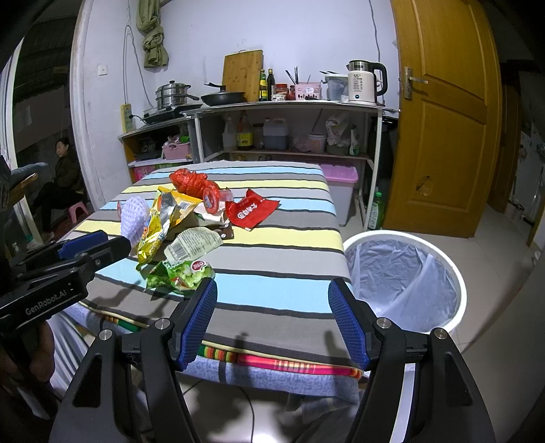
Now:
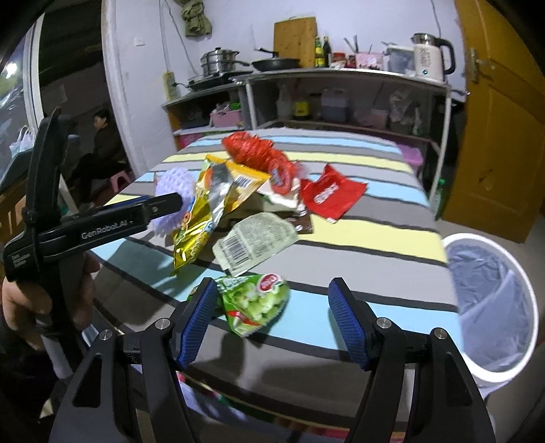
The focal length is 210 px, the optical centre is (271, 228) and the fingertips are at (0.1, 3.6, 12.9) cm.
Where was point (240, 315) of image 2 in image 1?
[179, 280]
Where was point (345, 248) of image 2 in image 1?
[256, 246]
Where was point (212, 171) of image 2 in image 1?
[161, 198]
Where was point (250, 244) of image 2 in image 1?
[188, 247]
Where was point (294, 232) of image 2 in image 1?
[219, 238]
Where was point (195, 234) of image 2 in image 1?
[151, 241]
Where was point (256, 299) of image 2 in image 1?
[190, 275]
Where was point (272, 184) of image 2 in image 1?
[205, 206]
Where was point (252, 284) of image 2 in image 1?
[187, 265]
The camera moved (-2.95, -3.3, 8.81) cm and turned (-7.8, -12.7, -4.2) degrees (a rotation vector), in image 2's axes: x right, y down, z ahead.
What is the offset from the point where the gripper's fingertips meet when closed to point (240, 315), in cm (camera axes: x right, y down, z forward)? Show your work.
Same point in image 1: (179, 280)
Lens distortion: small
Without the rotation = (179, 280) rotated by (7.8, 12.7, 4.2) degrees = (229, 243)
Disparity in y = 243 − 315 = -72 px
Pixels from centre = 243 − 228 = 15 px
Depth = (focal length × move down − pixels from centre × move ahead) ÷ disparity = (210 × (-3.3) − 15 × 8.81) ÷ (-72) = (-693 − 132.15) ÷ (-72) = -825.15 ÷ (-72) = 11.5 cm
Right of the camera ≈ -1.8 cm
Down from the camera ≈ 5.1 cm
Offset = (right, down, depth) − fingertips = (-1.8, 5.1, 11.5) − (0.1, 3.6, 12.9) = (-1.9, 1.5, -1.4) cm
Would closing now pinch that exact spot? maybe
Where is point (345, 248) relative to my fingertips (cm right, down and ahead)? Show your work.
Same point in image 1: (256, 246)
Lens distortion: too large to triangulate
Estimated depth ≈ 19.1 cm
Right of the camera ≈ 7.1 cm
Down from the camera ≈ 1.9 cm
Offset = (right, down, depth) − fingertips = (7.1, 1.9, 19.1) − (0.1, 3.6, 12.9) = (7.0, -1.7, 6.2) cm
Would closing now pinch that exact spot? no
